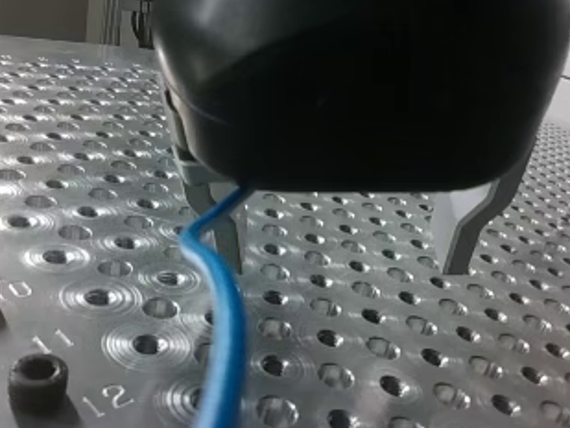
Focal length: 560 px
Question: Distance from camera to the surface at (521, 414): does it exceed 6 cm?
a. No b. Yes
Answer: b. Yes

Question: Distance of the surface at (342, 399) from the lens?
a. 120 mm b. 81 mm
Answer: a. 120 mm

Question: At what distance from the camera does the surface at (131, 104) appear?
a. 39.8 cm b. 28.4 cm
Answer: b. 28.4 cm

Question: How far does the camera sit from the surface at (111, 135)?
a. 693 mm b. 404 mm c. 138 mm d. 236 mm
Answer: d. 236 mm

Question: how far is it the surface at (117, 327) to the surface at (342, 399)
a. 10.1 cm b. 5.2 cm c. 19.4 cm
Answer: b. 5.2 cm

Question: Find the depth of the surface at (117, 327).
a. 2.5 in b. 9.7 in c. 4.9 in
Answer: c. 4.9 in

